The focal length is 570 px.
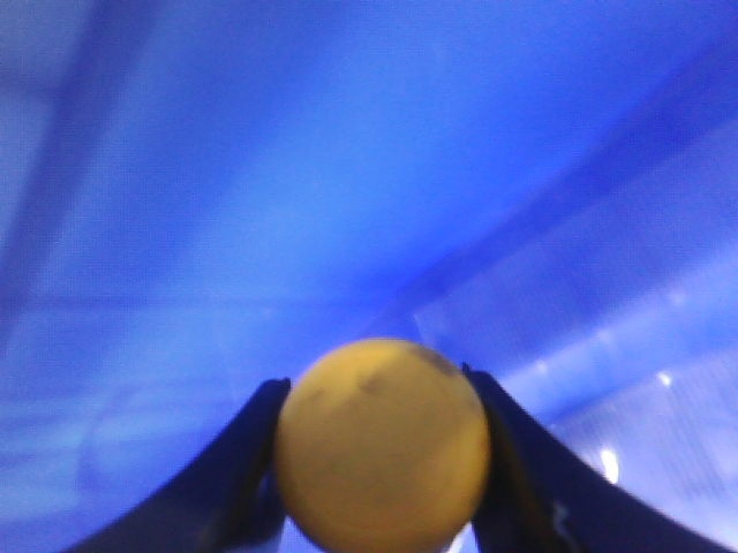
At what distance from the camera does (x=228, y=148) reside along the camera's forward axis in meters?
0.123

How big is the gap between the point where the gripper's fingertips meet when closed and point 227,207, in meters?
0.064

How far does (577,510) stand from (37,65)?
0.103 m

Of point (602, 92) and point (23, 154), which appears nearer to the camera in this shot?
point (23, 154)

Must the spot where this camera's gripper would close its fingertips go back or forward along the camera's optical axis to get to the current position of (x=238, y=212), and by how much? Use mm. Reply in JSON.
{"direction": "forward", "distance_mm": 28}

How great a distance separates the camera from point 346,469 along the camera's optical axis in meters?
0.091

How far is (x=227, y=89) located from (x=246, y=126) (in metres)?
0.011

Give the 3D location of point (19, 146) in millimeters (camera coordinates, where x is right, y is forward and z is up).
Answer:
(-64, 107, 22)

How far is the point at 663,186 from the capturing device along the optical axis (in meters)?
0.155

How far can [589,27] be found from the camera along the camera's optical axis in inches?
4.94

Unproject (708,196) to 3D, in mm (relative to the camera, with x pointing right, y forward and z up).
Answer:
(88, 147, 17)

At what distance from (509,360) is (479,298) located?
0.076 feet

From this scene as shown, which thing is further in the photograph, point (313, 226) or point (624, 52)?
point (313, 226)

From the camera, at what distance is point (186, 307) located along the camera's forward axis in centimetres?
18.0

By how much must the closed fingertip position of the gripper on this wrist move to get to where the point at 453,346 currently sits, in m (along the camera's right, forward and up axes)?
(0.029, 0.089, 0.002)

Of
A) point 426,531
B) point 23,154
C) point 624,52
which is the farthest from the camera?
point 624,52

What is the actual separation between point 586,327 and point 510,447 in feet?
0.319

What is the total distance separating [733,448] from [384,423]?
0.102 meters

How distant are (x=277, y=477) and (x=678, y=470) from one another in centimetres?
11.5

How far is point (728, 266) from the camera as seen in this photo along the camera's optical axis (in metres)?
0.143

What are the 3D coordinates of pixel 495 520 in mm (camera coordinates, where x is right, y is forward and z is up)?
(20, 90, -40)

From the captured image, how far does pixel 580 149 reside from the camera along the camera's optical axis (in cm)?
16.6

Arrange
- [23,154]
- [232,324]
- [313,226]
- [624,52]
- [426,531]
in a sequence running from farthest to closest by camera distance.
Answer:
[232,324] > [313,226] > [624,52] > [23,154] > [426,531]

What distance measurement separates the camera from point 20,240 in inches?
5.08

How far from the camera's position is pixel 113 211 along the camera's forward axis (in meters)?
0.130

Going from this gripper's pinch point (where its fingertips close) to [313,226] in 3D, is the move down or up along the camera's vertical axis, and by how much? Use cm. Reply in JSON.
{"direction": "up", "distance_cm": 4.2}

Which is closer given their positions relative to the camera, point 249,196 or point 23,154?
point 23,154
